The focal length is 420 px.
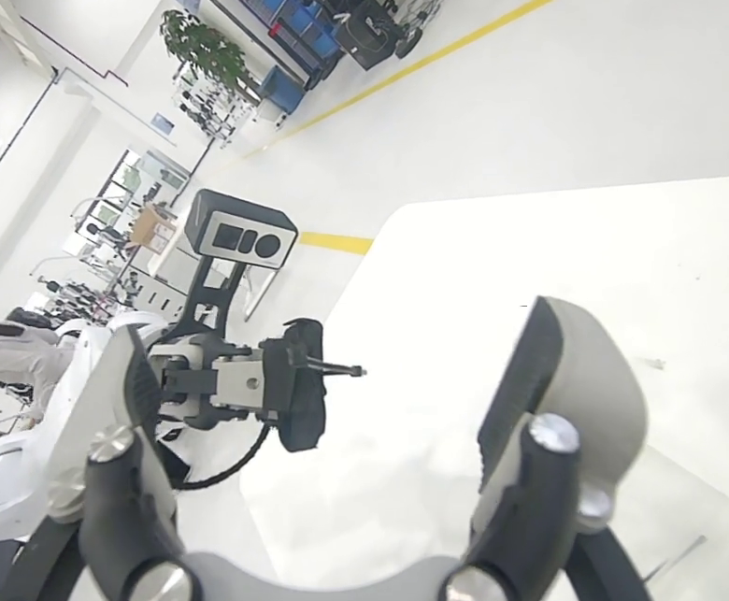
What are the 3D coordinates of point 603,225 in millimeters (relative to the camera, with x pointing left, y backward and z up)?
(-246, -463, 77)

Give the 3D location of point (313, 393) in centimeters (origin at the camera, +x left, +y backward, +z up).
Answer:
(2.2, -17.2, -3.9)

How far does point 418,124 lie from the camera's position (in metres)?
2.591

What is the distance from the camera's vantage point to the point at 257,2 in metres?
4.411

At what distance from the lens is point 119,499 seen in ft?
0.224

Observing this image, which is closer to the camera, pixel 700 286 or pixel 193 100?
pixel 700 286

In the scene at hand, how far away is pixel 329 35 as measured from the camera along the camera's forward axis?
4436 millimetres

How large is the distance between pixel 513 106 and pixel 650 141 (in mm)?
753

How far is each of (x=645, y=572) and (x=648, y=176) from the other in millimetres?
1281

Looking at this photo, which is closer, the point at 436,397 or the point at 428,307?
the point at 436,397

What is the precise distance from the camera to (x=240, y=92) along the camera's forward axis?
208.89 inches

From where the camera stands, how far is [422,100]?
270.4 centimetres

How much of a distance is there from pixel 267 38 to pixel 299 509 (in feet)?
17.802

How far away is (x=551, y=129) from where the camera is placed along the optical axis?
5.534 ft

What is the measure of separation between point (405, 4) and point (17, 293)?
6.205 metres

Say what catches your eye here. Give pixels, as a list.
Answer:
- thin black plastic zip tie (349, 370)

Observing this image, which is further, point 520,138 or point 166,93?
point 166,93

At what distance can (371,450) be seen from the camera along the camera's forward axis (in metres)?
0.523
